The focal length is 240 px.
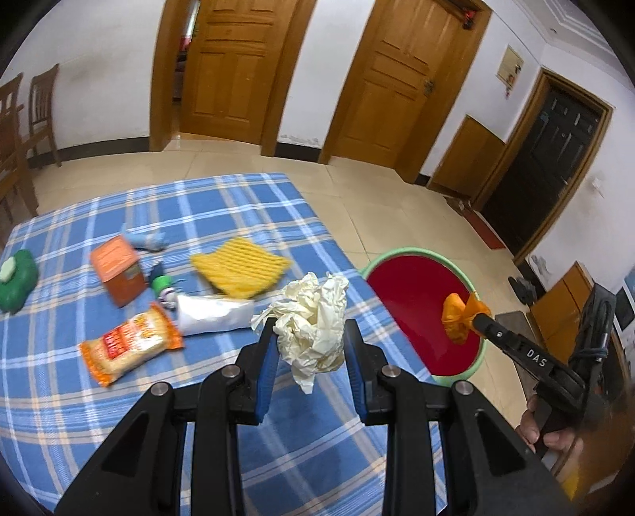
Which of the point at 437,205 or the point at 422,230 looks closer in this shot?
the point at 422,230

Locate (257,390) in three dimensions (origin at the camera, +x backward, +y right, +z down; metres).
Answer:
(-0.070, -0.019, 0.042)

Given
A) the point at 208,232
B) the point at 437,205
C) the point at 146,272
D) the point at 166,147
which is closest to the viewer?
the point at 146,272

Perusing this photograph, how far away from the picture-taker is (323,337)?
0.100 meters

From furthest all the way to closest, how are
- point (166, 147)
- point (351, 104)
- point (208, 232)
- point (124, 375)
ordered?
point (351, 104) → point (166, 147) → point (208, 232) → point (124, 375)

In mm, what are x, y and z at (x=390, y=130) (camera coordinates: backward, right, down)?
(-1933, 698, -1213)

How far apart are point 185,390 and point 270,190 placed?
0.360m

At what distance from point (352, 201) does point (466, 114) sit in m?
1.472

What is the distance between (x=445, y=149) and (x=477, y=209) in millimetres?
920

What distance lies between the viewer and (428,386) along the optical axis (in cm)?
7.1

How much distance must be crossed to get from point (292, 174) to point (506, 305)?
176.3 cm

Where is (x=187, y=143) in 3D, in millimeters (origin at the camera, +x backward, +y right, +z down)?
(-1592, -1017, -946)

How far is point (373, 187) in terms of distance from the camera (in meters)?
1.809

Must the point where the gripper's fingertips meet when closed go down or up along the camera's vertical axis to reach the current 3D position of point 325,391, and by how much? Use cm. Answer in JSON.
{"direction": "down", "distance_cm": 8.1}

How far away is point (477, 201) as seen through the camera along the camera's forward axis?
2.287 metres

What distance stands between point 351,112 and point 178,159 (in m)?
1.402

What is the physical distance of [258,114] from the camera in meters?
1.625

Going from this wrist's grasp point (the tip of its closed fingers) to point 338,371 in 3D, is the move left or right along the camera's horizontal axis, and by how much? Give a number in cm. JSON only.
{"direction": "right", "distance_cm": 2.3}

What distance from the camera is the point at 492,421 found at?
45mm

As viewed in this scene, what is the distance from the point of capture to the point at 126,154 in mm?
1331

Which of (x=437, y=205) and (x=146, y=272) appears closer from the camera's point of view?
(x=146, y=272)

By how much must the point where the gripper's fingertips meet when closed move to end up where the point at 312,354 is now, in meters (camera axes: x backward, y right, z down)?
(0.029, -0.001, 0.006)

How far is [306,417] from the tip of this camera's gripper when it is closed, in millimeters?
108

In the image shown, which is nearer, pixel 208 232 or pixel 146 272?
pixel 146 272

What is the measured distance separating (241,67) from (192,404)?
2.040 m

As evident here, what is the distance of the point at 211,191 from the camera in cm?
34.7

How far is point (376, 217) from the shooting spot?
1.512m
